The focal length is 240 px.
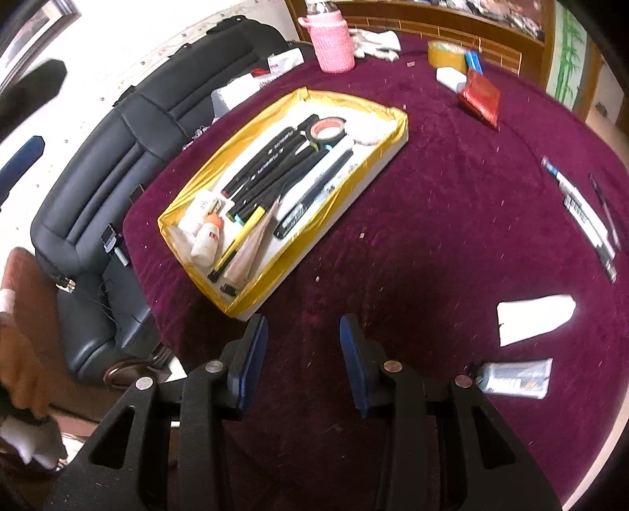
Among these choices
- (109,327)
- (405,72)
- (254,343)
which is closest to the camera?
(254,343)

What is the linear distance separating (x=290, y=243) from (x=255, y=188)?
0.378ft

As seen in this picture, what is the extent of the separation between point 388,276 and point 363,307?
38 millimetres

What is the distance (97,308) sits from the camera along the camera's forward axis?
742 millimetres

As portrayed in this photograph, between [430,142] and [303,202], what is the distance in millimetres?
195

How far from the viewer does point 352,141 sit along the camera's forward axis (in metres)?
0.27

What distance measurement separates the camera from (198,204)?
27.9 cm

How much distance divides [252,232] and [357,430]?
213mm

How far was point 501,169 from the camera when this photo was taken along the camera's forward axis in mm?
221

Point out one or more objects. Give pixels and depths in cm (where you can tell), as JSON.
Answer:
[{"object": "black sofa", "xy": [118, 157], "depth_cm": 81.8}, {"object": "red packet", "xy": [482, 96]}, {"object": "small tube", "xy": [515, 377]}, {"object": "gold-rimmed white tray", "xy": [197, 179], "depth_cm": 29.1}, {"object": "tape roll", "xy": [328, 130], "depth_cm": 30.3}, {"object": "pink bottle", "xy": [332, 39]}]

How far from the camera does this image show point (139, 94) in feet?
2.49

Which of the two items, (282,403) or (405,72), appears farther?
(405,72)

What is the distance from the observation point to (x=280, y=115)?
0.32 metres

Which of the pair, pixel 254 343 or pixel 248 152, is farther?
pixel 248 152

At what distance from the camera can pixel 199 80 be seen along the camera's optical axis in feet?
2.93

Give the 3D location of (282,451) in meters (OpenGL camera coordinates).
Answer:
(-0.018, -0.175, -0.170)

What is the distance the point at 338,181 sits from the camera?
0.26 meters

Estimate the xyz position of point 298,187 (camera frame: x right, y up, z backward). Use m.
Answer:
(-0.005, 0.080, -0.266)
